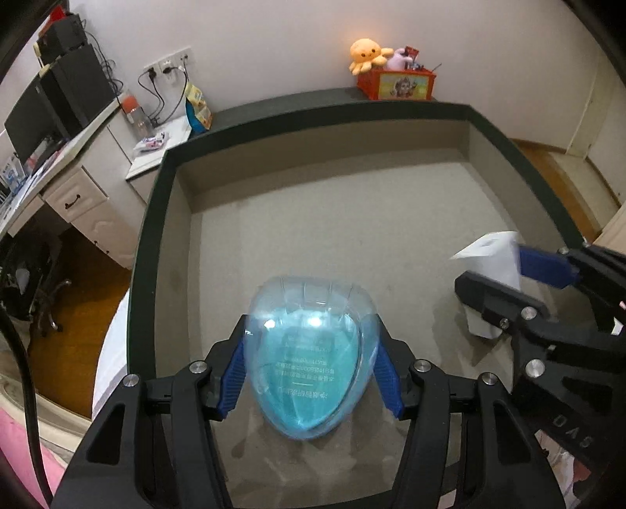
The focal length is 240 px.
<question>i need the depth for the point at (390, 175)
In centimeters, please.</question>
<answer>18 cm</answer>
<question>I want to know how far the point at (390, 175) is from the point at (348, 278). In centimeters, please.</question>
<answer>10 cm</answer>
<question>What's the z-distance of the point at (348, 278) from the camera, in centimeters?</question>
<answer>14 cm</answer>
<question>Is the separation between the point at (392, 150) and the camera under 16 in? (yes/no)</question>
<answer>yes</answer>
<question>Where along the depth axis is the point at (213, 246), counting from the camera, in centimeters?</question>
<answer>16 cm</answer>
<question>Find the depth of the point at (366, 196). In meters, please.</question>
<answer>0.17 m</answer>
